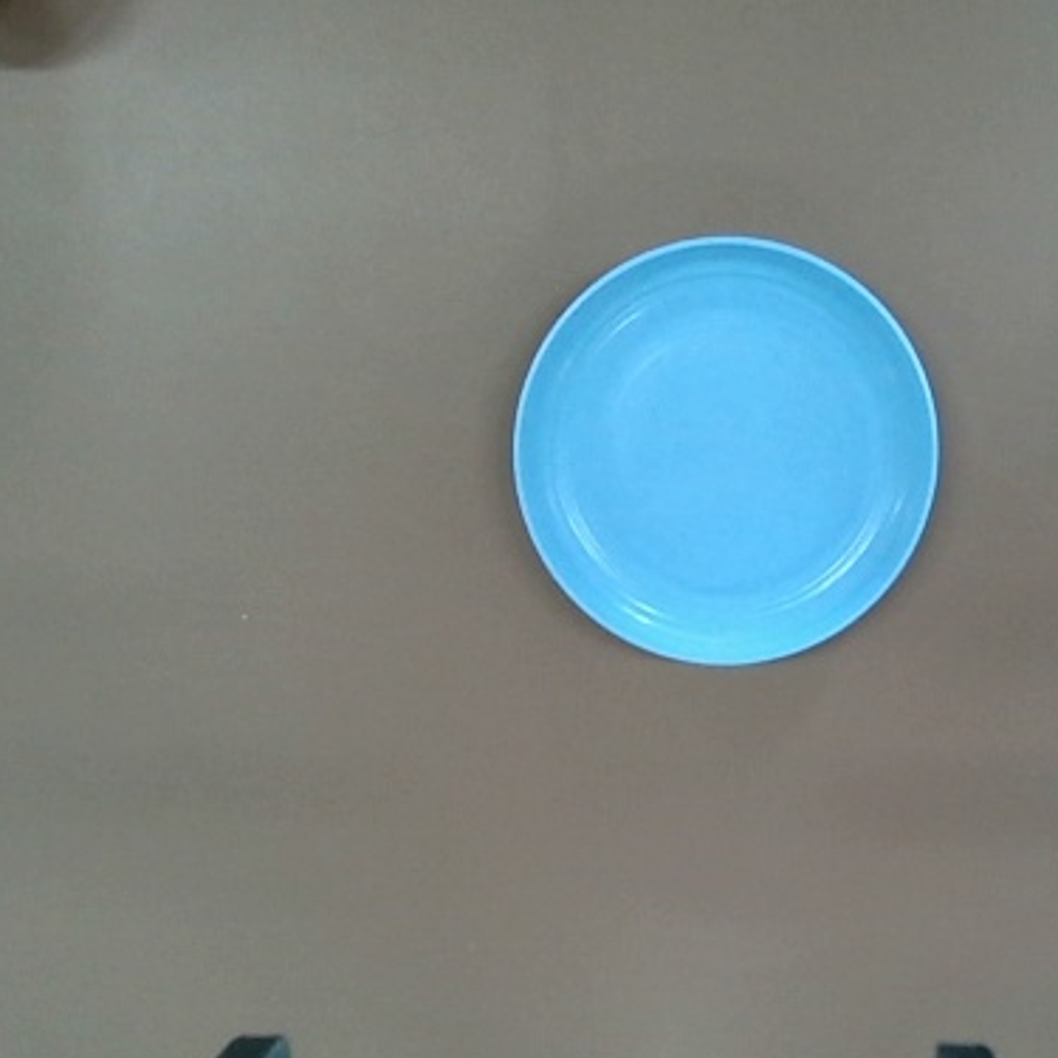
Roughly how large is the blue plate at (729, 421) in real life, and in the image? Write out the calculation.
Physical size ≈ 20.1 cm
Edges: (726, 238), (726, 664)
Size in the image = 664 - 238 = 426 px
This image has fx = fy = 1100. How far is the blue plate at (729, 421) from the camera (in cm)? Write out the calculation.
Depth = focal length * physical size / size in the image = 1100 * 20.1 / 426 = 51.9 cm
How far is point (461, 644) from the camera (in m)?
0.567
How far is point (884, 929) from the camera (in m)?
0.607
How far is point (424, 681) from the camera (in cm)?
57.3
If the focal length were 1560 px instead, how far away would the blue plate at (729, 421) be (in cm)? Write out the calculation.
Depth = focal length * physical size / size in the image = 1560 * 20.1 / 426 = 73.6 cm
